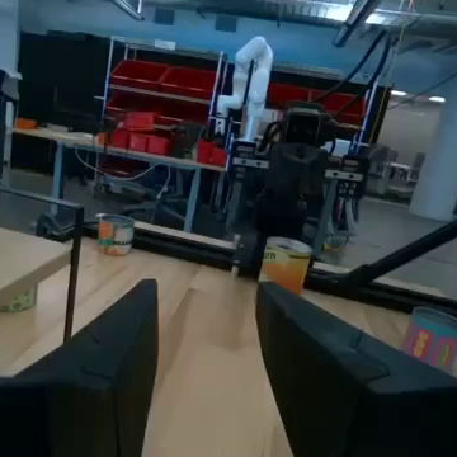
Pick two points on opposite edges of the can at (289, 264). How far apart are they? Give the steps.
Actual size ~ 6.2 cm
Opposite edges: (263, 257), (306, 269)
Size in the image = sqrt((306 - 263)**2 + (269 - 257)**2) = 45 px
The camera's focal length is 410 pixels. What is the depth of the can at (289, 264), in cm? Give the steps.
Distance from the camera = focal length * actual size / size in the image = 410 * 6.2 / 45 = 56.5 cm
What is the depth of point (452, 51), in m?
3.811
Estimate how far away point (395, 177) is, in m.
4.030
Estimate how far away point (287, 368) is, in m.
0.086
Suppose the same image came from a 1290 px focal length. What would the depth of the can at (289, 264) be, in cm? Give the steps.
Distance from the camera = focal length * actual size / size in the image = 1290 * 6.2 / 45 = 177.7 cm
